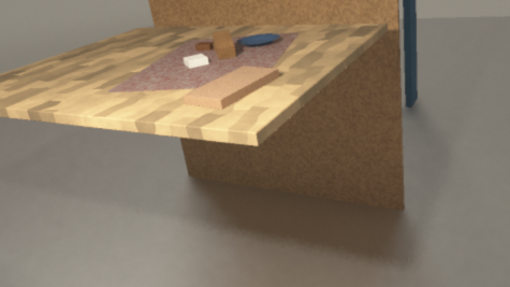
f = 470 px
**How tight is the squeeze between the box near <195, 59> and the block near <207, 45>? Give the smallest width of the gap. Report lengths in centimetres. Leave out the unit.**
12.1

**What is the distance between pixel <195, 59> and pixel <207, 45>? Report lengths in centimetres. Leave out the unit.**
19.3

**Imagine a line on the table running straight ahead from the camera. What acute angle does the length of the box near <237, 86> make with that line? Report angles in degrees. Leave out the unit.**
41

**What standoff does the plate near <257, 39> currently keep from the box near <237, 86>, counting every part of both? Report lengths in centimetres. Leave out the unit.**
27.1

